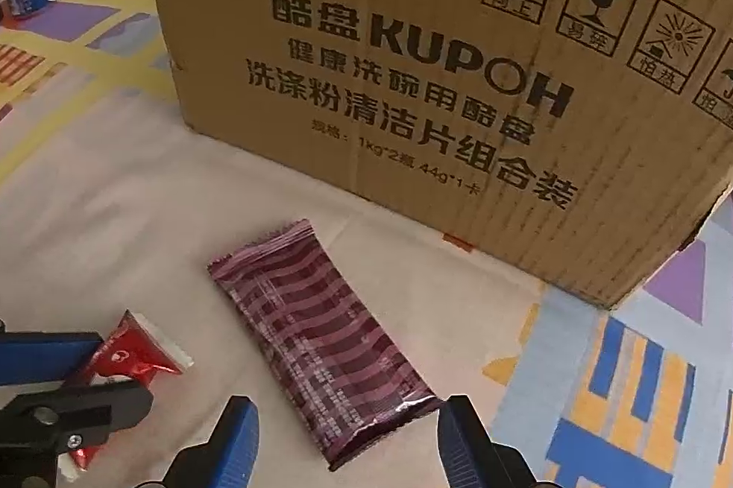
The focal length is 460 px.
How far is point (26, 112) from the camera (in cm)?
24.3
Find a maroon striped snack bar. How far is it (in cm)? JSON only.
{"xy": [347, 380], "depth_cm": 15.4}
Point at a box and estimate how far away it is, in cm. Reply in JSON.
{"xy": [505, 47], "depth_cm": 11.0}
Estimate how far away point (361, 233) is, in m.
0.194
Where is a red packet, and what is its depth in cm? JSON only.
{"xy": [136, 349], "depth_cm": 14.8}
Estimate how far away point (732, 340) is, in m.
0.173
